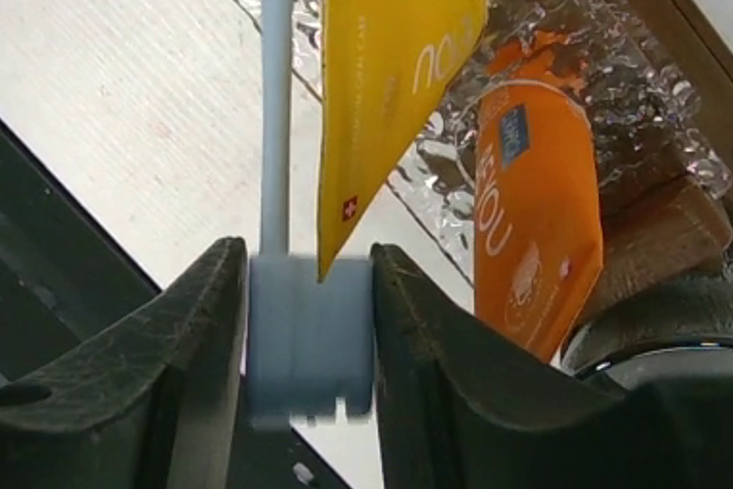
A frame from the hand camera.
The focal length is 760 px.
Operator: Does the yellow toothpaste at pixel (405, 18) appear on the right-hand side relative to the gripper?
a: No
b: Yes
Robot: b
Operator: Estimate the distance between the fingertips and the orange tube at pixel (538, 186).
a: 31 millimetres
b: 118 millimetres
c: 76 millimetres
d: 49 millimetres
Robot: d
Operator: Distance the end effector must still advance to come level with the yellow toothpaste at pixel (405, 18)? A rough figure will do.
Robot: 19 millimetres
